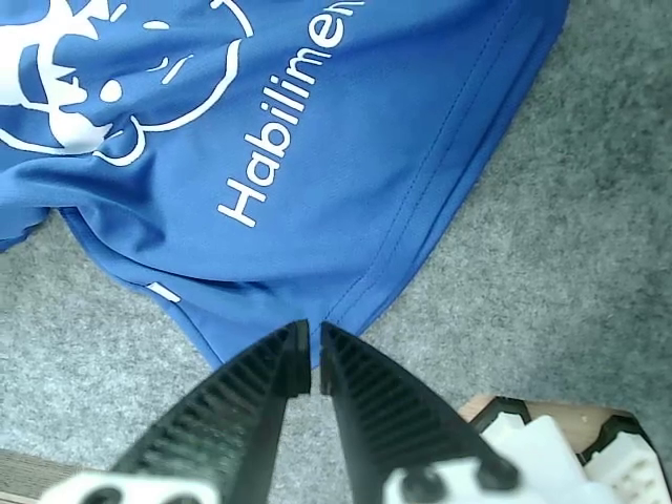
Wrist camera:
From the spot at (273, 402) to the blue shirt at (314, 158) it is 0.133 metres.
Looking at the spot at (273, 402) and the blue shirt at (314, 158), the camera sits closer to the spot at (273, 402).
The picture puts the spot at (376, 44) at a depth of 0.194 metres.
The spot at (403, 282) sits 0.221 metres from the camera.
